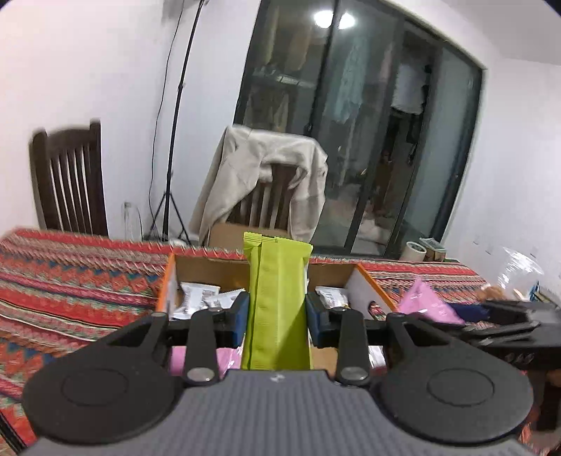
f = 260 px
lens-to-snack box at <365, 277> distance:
0.4 m
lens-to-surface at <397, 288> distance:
0.5 m
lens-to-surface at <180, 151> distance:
1.5 m
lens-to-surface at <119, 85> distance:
0.8 m
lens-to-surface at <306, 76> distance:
1.7 m
